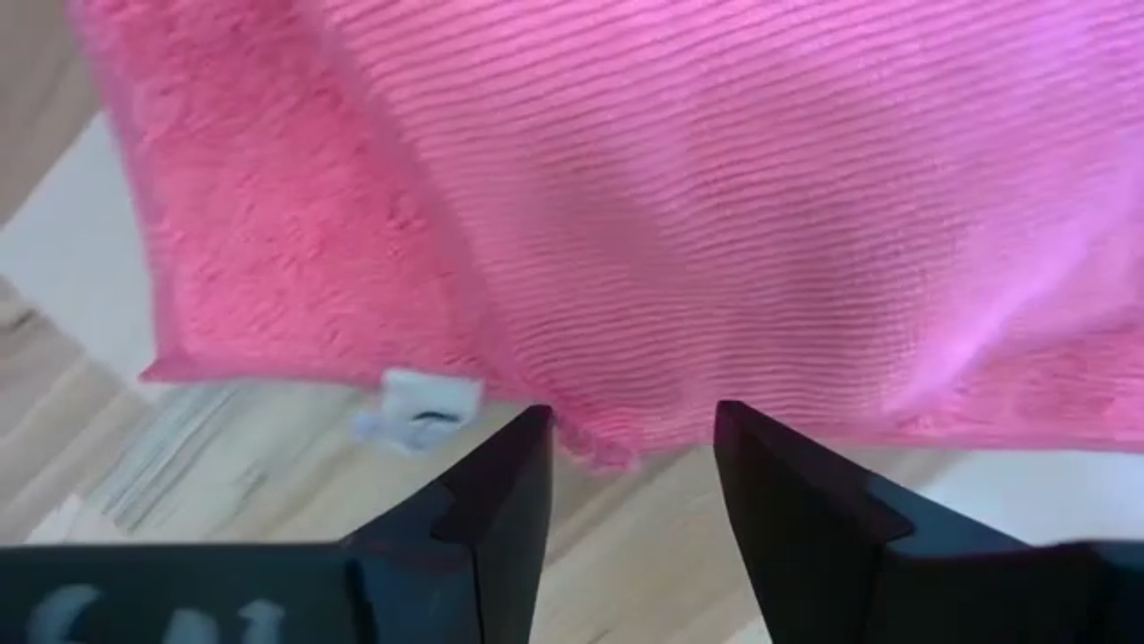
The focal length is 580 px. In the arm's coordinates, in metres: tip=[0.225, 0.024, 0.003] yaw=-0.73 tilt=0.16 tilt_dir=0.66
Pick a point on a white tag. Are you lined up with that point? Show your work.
White tag: pixel (431, 403)
Going straight down, the gripper lands at: (625, 411)
Gap right in the image ≈ -0.040 m
Gap up in the image ≈ 0.002 m
Image right, in the arm's axes = (cos(yaw), sin(yaw)) = (cos(-0.73), sin(-0.73)) = (0.745, -0.667)
Image up, in the arm's axes = (-sin(yaw), cos(yaw)) = (0.667, 0.745)
Move = gap right × image right + gap up × image up = -0.040 × (0.745, -0.667) + 0.002 × (0.667, 0.745) = (-0.028, 0.028) m
Goal = tip + move = (0.225, 0.024) + (-0.028, 0.028) = (0.197, 0.052) m
Length of the move = √((-0.028)² + 0.028²) = 0.040 m
Lined up (within 0.02 m)? 0.040 ≥ 0.02, so no
